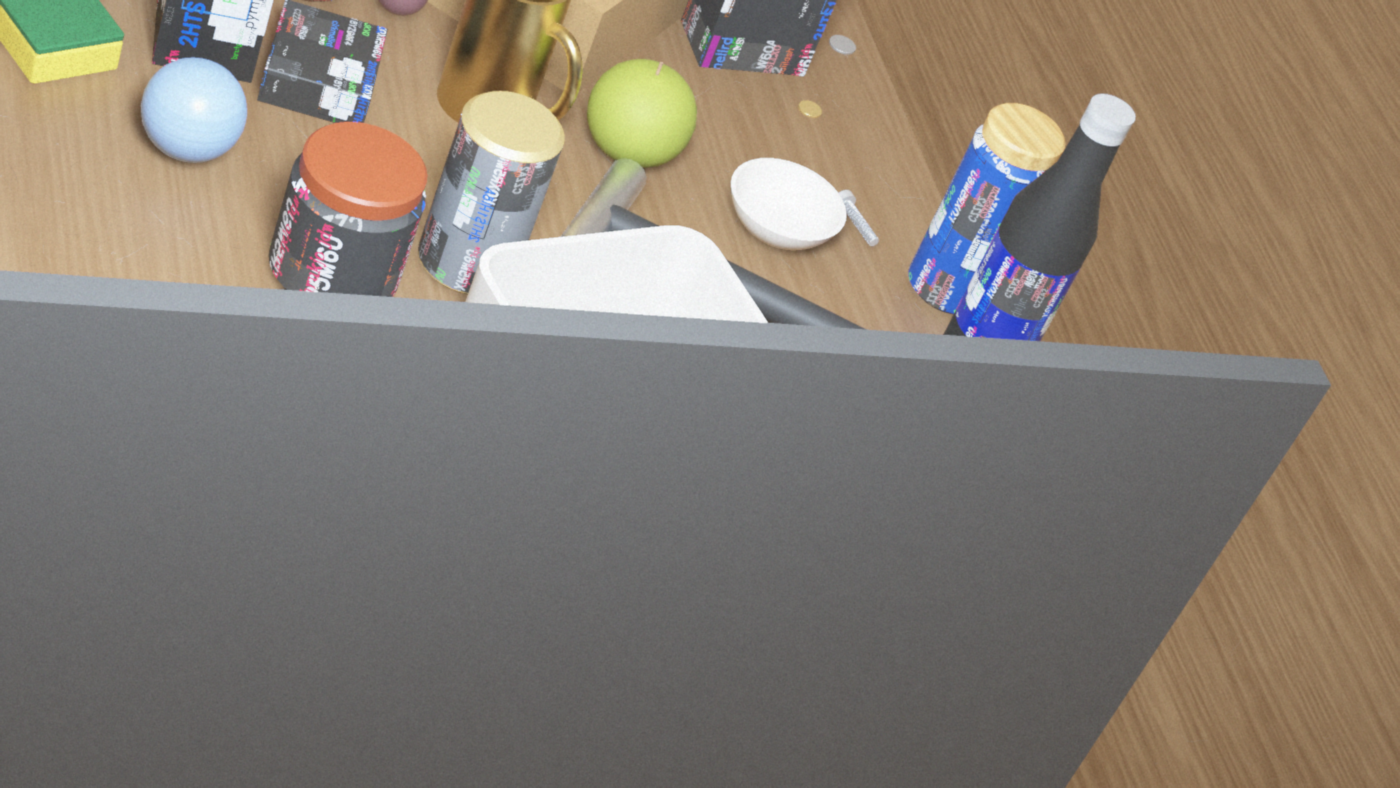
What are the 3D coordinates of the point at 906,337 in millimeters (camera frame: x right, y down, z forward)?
(111, -30, 1448)

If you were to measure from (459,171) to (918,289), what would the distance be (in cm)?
36.5

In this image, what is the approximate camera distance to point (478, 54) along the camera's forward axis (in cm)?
181.7

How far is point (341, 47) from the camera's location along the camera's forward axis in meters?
1.83

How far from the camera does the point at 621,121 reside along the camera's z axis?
1.83 metres

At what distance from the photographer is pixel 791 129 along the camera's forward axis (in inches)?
77.68

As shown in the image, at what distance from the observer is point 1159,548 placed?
1.61 metres

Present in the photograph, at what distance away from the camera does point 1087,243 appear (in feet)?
5.71

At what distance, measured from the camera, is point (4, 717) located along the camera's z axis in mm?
1478

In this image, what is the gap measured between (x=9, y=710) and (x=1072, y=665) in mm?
645

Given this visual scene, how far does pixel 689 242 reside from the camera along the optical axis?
1730 millimetres

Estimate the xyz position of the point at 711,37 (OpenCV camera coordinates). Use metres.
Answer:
(0.008, -0.261, 1.973)

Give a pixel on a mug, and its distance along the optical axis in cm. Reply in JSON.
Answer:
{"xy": [508, 52], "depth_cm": 180.9}

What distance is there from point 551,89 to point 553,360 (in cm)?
57.9

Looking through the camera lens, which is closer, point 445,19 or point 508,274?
point 508,274

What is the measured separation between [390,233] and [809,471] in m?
0.32

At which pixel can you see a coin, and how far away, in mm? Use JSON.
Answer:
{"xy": [809, 109], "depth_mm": 1994}

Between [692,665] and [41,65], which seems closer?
[692,665]

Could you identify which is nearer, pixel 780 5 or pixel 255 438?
pixel 255 438
